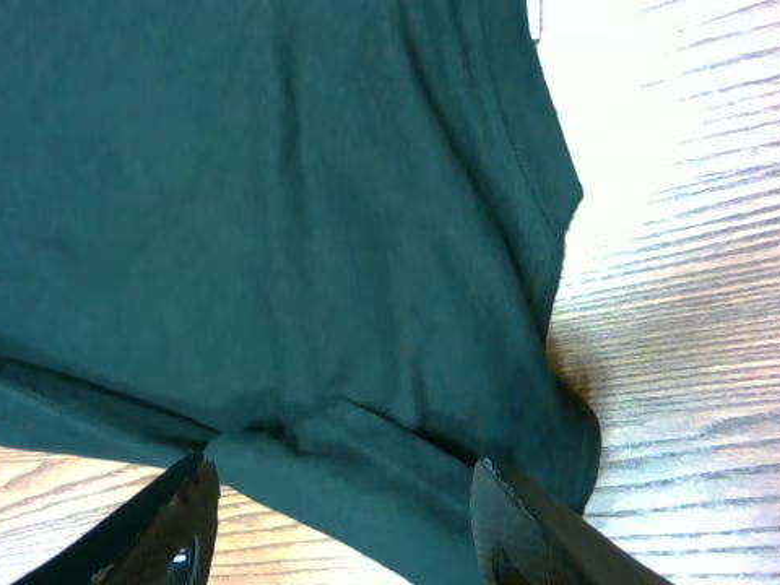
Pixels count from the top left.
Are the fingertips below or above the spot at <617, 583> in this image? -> Above
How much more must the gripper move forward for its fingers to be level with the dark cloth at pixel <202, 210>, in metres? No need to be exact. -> 0.21
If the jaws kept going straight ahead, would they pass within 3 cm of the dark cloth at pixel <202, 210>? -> No
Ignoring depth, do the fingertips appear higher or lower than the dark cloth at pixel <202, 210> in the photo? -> Lower
